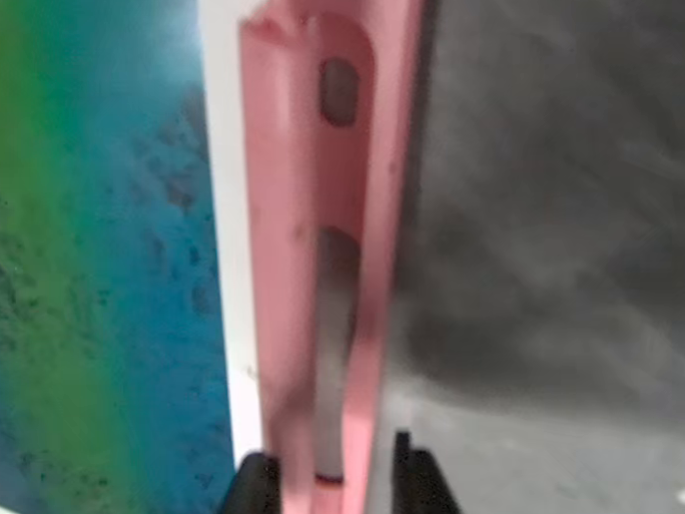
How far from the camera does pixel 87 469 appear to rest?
15.7cm

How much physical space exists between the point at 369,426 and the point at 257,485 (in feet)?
0.085

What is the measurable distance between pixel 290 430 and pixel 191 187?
40 mm

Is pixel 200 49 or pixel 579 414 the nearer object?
pixel 200 49

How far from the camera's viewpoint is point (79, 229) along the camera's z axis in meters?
0.105

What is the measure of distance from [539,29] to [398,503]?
5.6cm

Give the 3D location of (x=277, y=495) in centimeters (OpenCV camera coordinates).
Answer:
(-0.9, 2.9, 9.8)

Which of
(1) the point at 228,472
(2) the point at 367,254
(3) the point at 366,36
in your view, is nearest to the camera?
(3) the point at 366,36

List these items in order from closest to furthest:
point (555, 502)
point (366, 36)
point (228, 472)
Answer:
point (366, 36) → point (555, 502) → point (228, 472)

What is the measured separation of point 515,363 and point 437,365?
1.1cm

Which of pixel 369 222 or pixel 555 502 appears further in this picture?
pixel 555 502

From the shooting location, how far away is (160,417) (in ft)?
0.438

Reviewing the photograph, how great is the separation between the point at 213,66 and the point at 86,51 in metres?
0.018

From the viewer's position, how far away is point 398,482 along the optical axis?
0.313ft

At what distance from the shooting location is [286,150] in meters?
0.080

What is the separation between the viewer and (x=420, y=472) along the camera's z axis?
0.093 m

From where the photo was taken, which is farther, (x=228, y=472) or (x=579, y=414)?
(x=228, y=472)

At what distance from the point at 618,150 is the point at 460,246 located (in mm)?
23

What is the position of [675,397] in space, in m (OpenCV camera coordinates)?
(0.043, 0.016, 0.097)

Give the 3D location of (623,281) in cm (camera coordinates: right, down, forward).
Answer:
(3.4, 0.2, 8.6)

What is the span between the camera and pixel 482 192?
0.083m

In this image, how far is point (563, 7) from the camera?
6.6 cm

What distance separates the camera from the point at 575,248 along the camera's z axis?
0.085 meters
